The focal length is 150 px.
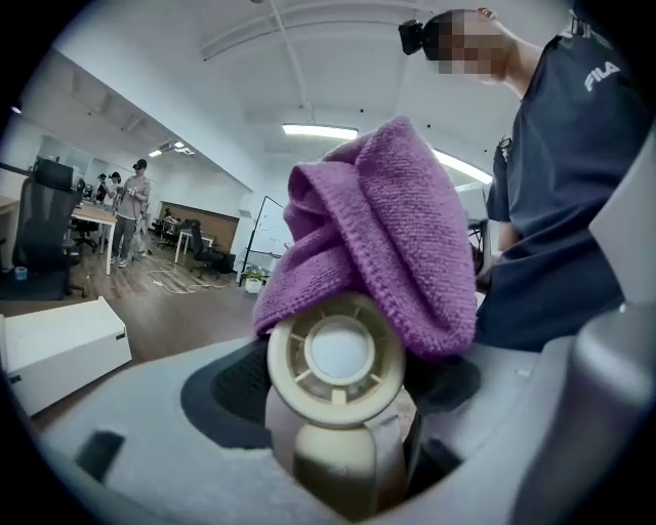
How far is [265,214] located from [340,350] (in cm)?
262.3

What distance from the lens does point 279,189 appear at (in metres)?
3.414

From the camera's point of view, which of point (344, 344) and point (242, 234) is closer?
point (344, 344)

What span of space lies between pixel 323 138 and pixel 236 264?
3.397m

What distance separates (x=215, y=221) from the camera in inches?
145.79

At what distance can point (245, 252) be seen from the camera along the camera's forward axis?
3.257 m

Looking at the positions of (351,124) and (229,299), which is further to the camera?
(351,124)

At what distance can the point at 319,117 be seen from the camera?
6.988ft

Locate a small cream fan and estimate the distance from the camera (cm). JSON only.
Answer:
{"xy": [338, 355], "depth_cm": 6.4}

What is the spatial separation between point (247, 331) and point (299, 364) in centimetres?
48.1

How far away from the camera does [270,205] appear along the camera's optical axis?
2.343 meters

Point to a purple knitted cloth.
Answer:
(390,246)

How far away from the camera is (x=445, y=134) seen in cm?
173.8

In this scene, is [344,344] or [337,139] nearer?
[344,344]

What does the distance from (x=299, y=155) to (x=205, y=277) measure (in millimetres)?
3308

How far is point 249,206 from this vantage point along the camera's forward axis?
133.51 inches

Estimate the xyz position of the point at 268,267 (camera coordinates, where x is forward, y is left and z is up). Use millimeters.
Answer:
(2929, 1311, -155)

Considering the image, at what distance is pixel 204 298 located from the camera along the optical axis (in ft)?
1.662

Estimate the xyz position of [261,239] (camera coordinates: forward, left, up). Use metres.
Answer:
(2.393, 1.185, 0.327)
